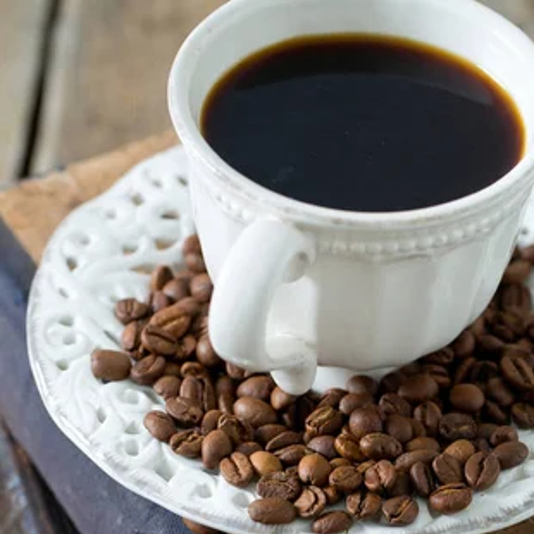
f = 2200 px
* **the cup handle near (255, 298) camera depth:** 49cm
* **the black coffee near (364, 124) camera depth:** 52cm
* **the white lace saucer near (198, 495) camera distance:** 52cm
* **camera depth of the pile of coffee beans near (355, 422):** 53cm
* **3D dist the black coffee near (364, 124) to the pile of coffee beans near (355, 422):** 7cm
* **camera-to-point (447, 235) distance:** 50cm
